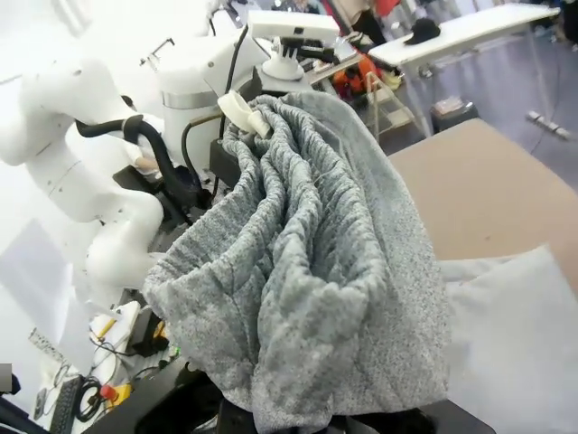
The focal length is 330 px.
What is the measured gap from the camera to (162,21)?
3.07 metres

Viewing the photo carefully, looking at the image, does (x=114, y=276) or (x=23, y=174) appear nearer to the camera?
(x=114, y=276)

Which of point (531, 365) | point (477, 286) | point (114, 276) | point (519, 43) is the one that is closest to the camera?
point (531, 365)

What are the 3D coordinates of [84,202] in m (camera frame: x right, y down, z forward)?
(-0.433, -0.052, 0.602)

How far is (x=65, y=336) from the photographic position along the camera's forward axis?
0.66m

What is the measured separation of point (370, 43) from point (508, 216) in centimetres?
355.4

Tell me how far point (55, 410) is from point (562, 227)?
1373 mm

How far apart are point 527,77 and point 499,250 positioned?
3.02m

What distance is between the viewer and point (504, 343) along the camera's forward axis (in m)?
0.31

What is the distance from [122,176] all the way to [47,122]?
2.26 metres

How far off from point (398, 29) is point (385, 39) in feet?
1.06

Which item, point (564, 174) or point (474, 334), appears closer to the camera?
point (474, 334)

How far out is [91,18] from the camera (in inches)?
110.36

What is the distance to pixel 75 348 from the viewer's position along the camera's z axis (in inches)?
26.55

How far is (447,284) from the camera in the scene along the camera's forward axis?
0.42m

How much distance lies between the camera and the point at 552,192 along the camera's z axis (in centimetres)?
40.9

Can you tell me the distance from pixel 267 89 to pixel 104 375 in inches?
37.34

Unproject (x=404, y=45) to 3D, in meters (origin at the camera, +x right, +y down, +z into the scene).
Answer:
(0.641, -1.011, 1.559)

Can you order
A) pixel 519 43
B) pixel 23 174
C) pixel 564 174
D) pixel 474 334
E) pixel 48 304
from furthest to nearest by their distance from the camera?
pixel 519 43 > pixel 23 174 > pixel 564 174 > pixel 48 304 > pixel 474 334

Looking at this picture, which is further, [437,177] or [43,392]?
[43,392]

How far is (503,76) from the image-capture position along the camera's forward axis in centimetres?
247.6

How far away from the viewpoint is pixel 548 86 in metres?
1.96

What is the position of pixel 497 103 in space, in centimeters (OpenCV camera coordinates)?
(173.1, -103.0, 221.2)
